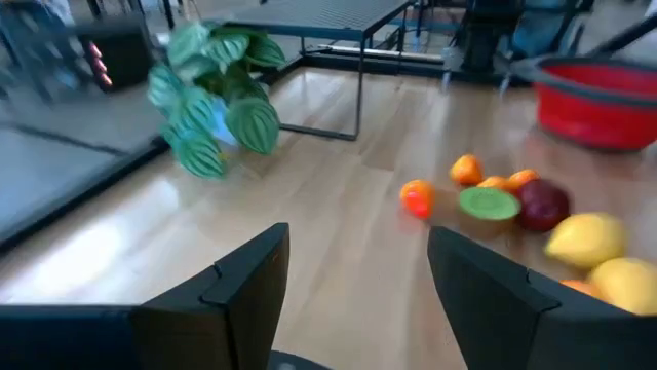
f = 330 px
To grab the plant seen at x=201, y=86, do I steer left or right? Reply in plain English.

Horizontally, the plant seen at x=201, y=86 is offset from the gripper to the left.

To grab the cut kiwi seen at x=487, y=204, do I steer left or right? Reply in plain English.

Horizontally, the cut kiwi seen at x=487, y=204 is offset from the gripper to the right.

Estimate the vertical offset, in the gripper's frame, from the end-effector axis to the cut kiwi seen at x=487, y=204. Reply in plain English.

In the tool frame, the vertical correction needed to align with the cut kiwi seen at x=487, y=204 is 5.5 centimeters down.

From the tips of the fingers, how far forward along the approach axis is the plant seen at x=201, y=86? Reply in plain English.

The forward offset of the plant seen at x=201, y=86 from the gripper's fingertips along the gripper's axis is 29.7 centimeters.

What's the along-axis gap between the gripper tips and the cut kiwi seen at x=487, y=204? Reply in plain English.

The gripper's remaining advance to be level with the cut kiwi seen at x=487, y=204 is 16.8 centimeters.

